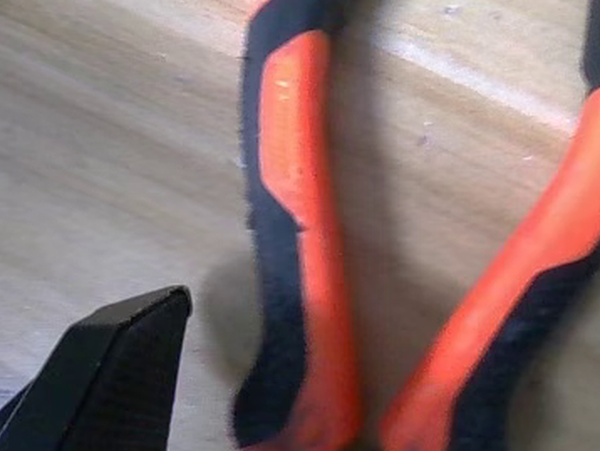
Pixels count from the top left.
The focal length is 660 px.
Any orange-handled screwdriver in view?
Nope
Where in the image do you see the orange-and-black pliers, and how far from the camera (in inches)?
309,232, 3.8 inches
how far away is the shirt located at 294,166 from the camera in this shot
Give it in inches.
Not in frame
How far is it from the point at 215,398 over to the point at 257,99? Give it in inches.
1.9 inches
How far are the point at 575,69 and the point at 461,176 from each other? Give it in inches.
1.0 inches
